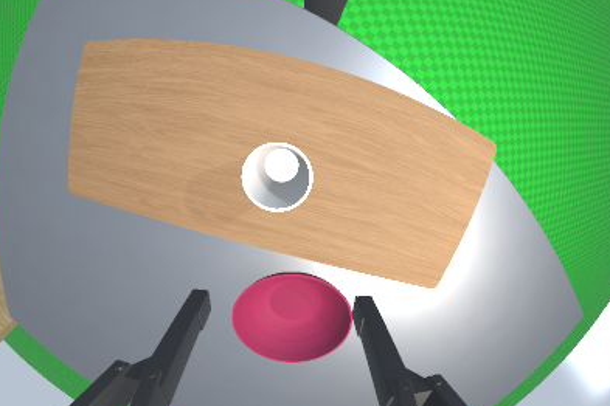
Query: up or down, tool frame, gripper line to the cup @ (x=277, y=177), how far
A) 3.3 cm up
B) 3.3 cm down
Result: A) 3.3 cm up
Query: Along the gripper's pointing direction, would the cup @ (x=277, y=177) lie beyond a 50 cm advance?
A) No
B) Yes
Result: A) No
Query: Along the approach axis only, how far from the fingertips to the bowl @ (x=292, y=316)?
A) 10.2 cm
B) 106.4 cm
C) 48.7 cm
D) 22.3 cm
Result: D) 22.3 cm
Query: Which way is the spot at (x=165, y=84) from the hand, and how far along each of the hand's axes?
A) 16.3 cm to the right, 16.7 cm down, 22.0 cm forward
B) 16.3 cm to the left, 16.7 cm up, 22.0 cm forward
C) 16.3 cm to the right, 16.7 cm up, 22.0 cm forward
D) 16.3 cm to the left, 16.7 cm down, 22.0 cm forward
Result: B) 16.3 cm to the left, 16.7 cm up, 22.0 cm forward
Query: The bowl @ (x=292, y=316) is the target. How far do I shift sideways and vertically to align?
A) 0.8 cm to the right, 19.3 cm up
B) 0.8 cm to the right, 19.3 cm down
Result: B) 0.8 cm to the right, 19.3 cm down
